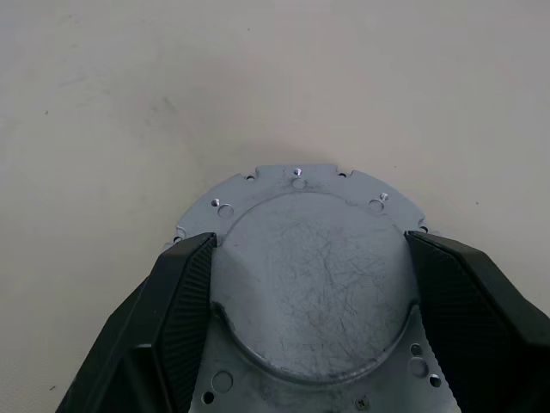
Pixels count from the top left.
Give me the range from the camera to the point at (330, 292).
8.7 cm
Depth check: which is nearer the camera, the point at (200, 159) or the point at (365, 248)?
The point at (365, 248)
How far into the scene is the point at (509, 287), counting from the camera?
6.5 cm
